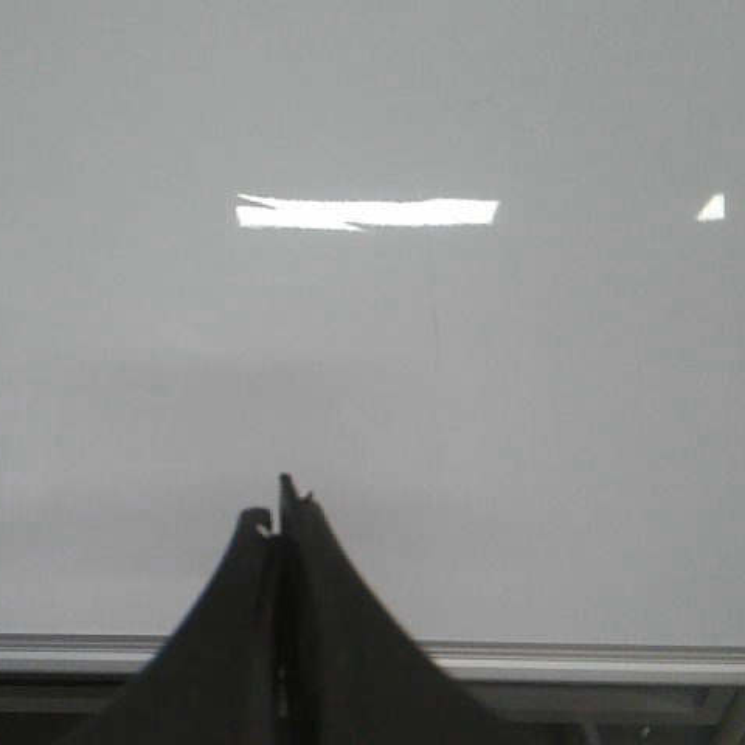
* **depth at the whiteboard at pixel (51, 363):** 35.1 cm
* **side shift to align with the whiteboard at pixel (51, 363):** left 10.4 cm
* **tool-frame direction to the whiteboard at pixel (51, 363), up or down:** down
